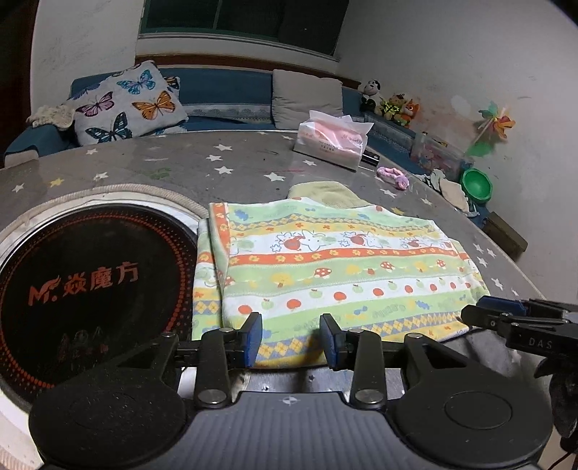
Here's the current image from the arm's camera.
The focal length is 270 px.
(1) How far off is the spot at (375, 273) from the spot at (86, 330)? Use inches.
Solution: 9.2 inches
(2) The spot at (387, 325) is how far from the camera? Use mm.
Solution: 184 millimetres
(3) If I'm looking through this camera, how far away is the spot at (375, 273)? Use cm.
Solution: 21.9 centimetres
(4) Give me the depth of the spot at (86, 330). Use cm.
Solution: 14.7 centimetres
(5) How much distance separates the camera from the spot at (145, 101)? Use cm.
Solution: 106.7 centimetres
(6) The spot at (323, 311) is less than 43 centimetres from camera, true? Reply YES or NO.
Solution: YES
